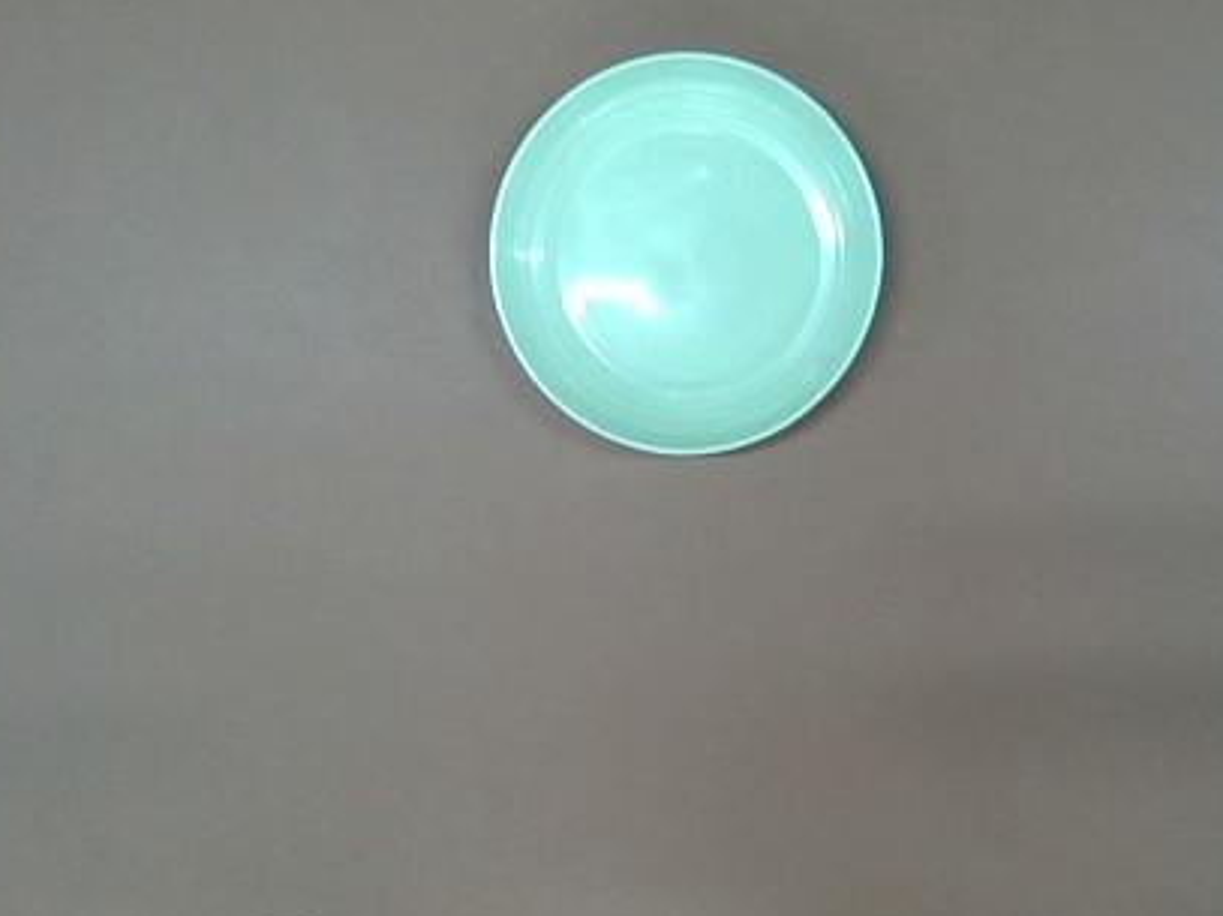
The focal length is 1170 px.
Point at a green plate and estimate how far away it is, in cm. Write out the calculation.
Pixel: (686, 232)
Edge pixels: (686, 52), (686, 451)
Span in pixels = 451 - 52 = 399 px
Real span ~ 19.9 cm
Depth = focal length * real span / span in pixels = 1170 * 19.9 / 399 = 58.4 cm
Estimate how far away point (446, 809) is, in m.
0.660
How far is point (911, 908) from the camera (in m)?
0.659
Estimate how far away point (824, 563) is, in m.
0.633
